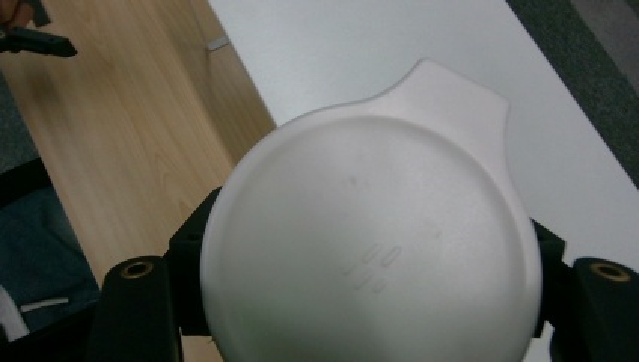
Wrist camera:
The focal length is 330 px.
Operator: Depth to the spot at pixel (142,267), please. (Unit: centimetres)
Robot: Around 7.5cm.
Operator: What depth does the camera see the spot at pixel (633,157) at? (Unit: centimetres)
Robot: Around 123.8cm.
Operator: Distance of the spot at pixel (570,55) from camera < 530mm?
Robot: Nope.
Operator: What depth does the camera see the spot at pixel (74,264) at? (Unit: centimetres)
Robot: Around 49.3cm.
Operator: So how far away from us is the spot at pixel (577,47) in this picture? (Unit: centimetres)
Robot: Around 130.5cm.
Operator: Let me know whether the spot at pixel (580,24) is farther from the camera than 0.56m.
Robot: Yep.
